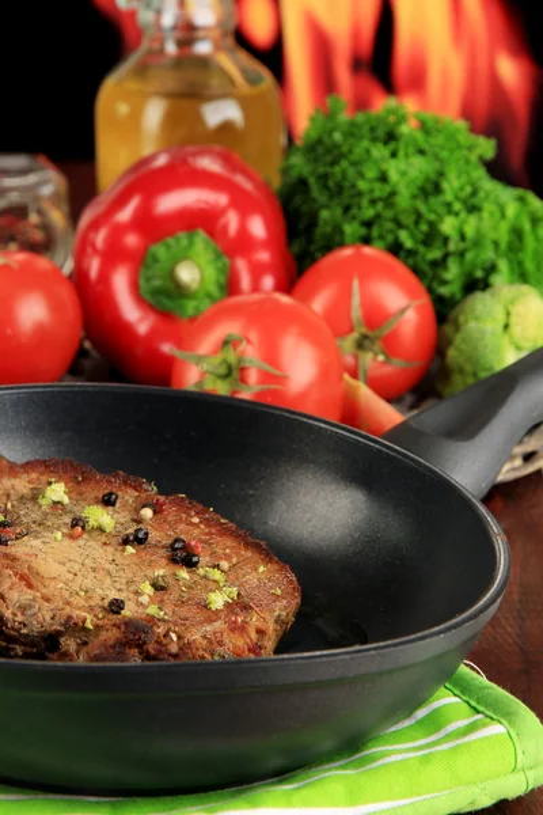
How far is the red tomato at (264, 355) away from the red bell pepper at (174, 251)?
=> Around 4 in
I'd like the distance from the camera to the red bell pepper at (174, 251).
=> Around 32 in
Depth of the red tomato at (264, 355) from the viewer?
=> Around 29 in
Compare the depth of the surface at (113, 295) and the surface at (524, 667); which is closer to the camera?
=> The surface at (524, 667)
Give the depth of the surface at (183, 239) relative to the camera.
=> Around 32 in
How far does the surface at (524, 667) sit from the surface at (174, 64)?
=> Around 16 in
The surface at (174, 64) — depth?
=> Around 36 in
